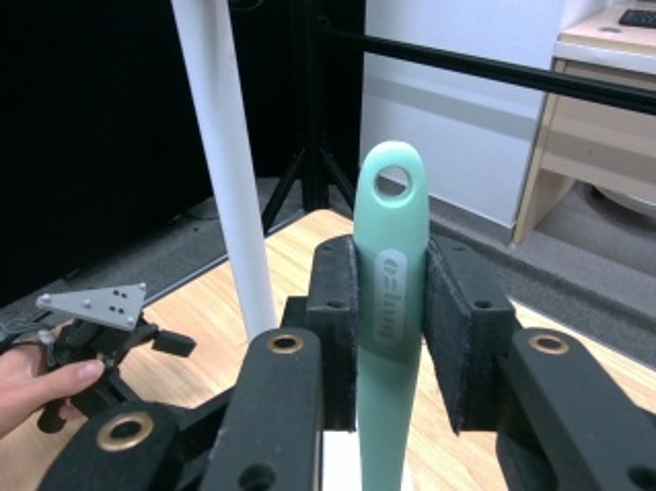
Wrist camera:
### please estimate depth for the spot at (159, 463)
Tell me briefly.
About 5.3 centimeters.

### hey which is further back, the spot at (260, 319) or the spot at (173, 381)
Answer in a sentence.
The spot at (173, 381) is more distant.

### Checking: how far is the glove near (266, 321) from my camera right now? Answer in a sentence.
I can't spot any glove.

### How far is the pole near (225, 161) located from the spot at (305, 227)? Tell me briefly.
Close to 55.8 centimeters.

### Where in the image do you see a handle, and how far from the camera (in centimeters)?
(389, 276), 10.3 centimeters

